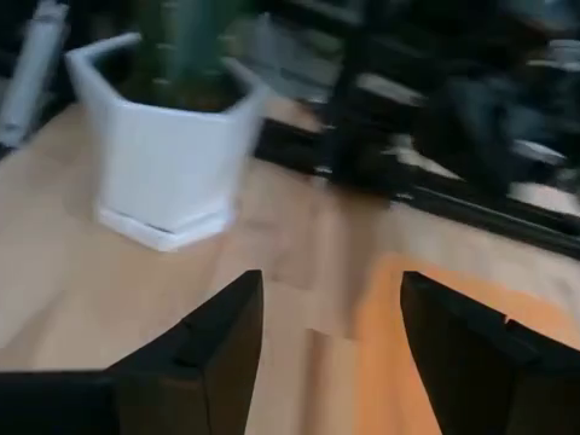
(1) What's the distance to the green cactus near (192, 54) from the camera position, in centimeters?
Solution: approximately 28.0cm
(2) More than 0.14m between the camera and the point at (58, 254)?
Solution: yes
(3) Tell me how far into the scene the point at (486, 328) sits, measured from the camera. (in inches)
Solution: approximately 2.8in
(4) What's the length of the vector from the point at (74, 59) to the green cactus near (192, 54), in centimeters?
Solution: approximately 8.8cm
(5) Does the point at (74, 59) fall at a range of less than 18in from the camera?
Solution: yes
